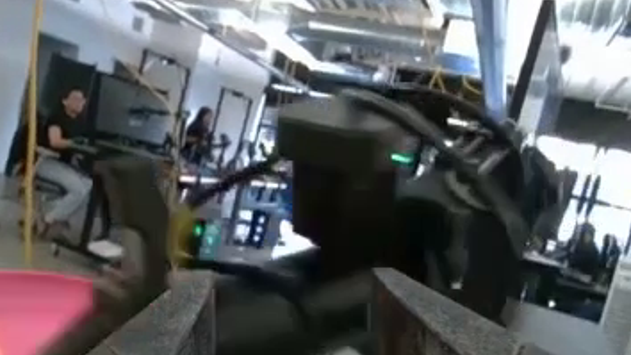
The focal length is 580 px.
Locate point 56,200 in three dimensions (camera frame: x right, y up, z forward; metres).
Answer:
(-2.080, -0.184, 4.399)

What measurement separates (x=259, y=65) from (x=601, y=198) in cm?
325.0

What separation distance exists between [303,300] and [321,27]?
535.2cm

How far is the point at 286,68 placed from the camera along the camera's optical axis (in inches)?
219.10

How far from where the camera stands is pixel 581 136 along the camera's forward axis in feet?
17.678

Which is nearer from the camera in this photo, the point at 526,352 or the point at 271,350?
the point at 526,352

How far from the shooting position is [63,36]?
526.8 cm

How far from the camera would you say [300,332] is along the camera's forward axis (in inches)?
9.99

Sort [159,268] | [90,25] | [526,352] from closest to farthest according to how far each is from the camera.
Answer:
[526,352]
[159,268]
[90,25]

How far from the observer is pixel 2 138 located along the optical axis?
547.9cm

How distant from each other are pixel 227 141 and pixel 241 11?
124.3 cm

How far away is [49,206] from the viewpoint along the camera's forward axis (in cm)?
439.3

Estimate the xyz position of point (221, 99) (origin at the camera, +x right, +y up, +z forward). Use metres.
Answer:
(-0.896, 0.738, 5.427)

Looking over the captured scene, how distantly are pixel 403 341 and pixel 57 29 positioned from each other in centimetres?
590.2

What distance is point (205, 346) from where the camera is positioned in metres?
0.091

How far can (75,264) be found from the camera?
388.1cm

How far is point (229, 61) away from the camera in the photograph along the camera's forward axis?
5439 mm

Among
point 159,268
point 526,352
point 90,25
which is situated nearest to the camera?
point 526,352

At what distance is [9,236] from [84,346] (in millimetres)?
4345

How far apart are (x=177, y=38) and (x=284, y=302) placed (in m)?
5.450

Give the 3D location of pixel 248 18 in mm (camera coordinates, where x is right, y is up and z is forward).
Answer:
(-647, 1498, 5490)

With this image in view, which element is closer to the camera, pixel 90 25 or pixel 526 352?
pixel 526 352
